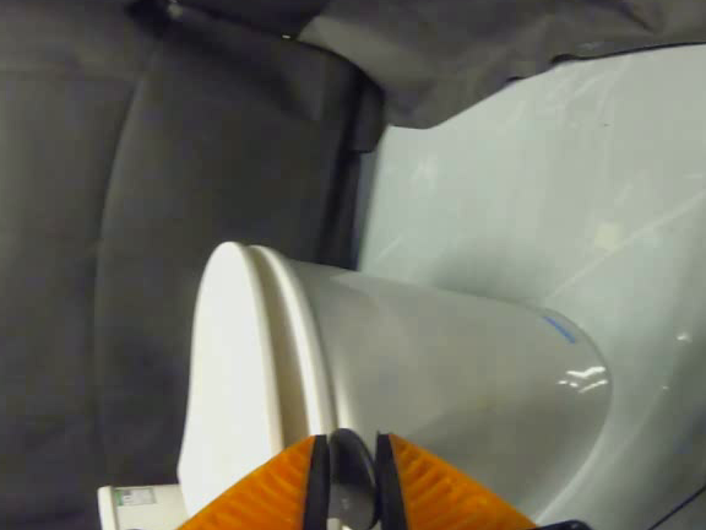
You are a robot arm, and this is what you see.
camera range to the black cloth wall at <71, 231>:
539 millimeters
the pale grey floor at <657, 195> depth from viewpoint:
311 millimeters
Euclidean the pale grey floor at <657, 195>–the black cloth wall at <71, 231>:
794 millimeters
